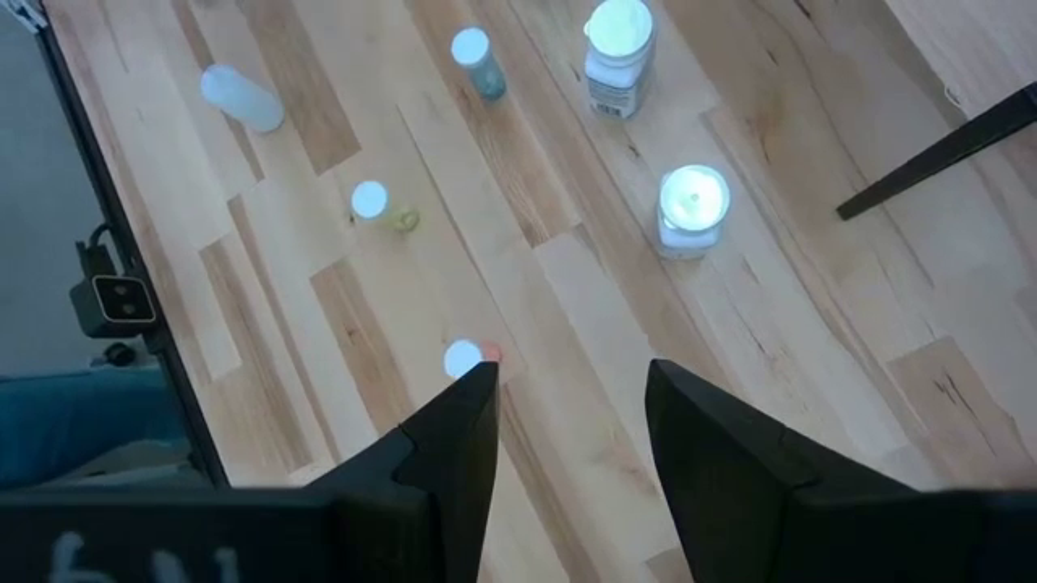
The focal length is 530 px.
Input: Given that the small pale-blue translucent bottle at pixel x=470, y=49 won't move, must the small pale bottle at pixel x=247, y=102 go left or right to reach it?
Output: Right
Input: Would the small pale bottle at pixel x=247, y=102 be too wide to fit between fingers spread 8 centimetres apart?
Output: No
